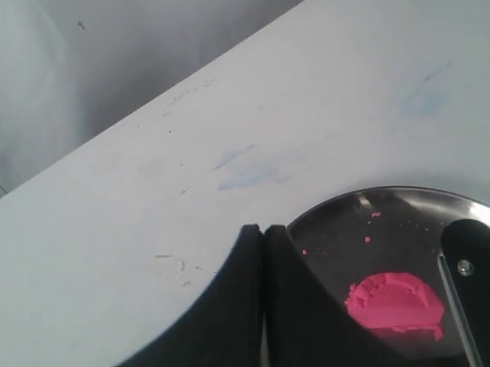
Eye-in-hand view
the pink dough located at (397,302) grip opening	4.1 cm
